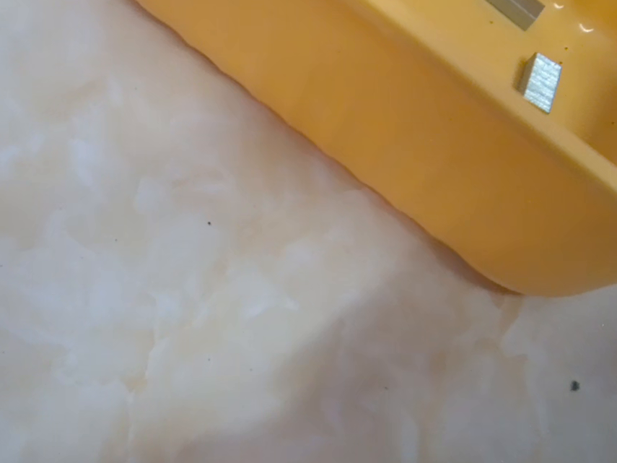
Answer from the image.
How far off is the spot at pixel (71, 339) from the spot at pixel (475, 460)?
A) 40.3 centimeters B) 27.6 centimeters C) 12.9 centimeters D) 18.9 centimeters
C) 12.9 centimeters
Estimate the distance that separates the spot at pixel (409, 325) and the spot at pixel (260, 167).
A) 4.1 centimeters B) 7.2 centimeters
B) 7.2 centimeters
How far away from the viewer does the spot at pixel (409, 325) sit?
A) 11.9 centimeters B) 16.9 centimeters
B) 16.9 centimeters
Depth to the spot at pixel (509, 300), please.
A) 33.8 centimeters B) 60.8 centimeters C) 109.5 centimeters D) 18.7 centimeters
D) 18.7 centimeters
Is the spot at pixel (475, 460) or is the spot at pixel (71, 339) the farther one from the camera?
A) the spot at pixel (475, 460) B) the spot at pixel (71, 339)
A) the spot at pixel (475, 460)
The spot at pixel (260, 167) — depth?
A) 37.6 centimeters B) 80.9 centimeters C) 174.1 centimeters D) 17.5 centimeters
D) 17.5 centimeters
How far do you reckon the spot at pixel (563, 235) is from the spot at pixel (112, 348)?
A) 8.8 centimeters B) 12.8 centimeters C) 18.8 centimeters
B) 12.8 centimeters
